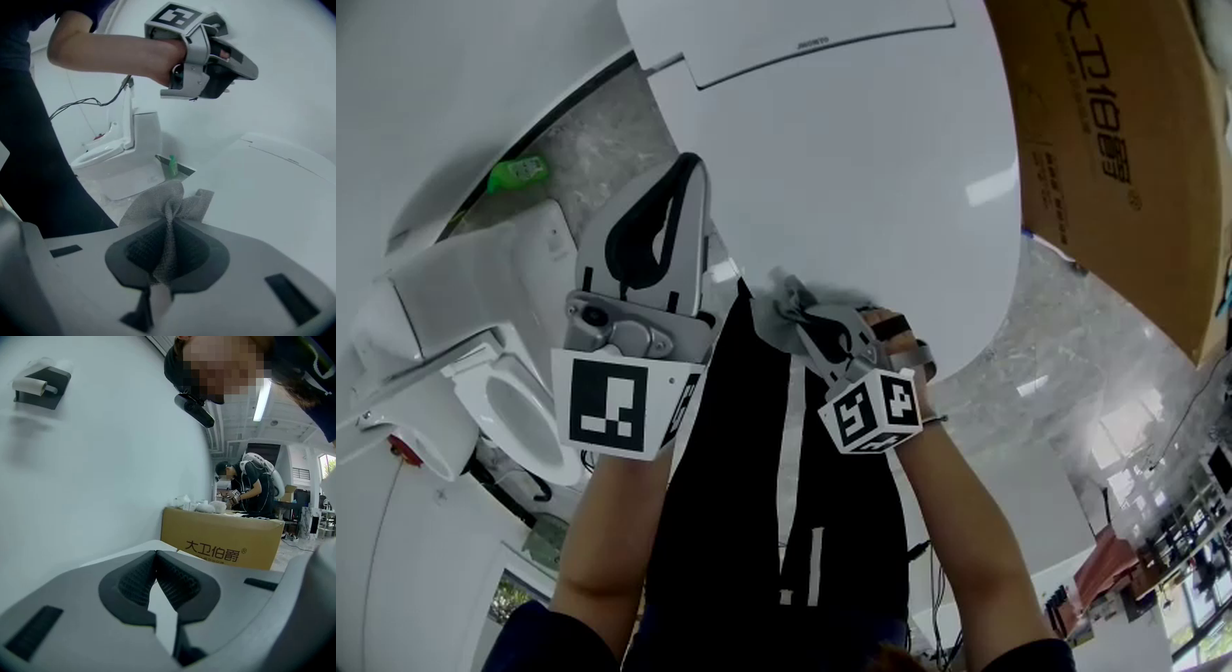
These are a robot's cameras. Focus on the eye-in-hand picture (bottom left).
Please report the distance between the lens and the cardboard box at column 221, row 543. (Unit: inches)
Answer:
Approx. 22.5 in
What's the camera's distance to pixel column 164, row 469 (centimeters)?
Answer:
Approx. 78.5 cm
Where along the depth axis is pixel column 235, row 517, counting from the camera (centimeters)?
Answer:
Approx. 55.8 cm
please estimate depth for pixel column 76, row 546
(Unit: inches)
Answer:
Approx. 10.9 in
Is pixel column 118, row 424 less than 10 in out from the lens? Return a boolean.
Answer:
False
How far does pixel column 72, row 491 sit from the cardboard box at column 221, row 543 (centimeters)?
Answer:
Approx. 80.6 cm
